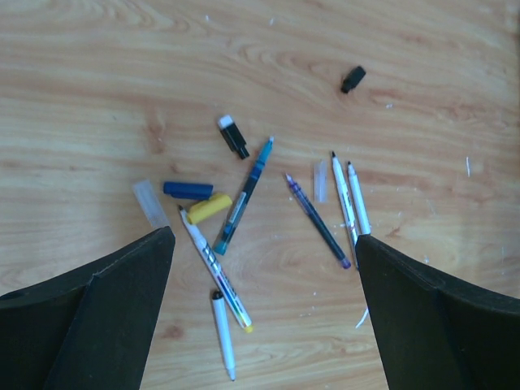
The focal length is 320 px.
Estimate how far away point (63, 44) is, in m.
0.240
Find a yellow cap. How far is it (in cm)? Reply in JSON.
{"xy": [205, 209], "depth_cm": 27.2}
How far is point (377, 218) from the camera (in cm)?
36.3
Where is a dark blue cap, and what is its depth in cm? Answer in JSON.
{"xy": [193, 191], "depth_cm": 27.1}
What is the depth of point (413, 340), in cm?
8.9
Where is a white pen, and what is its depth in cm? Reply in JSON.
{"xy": [217, 296], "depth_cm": 28.4}
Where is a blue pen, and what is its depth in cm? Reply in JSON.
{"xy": [231, 223], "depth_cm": 28.7}
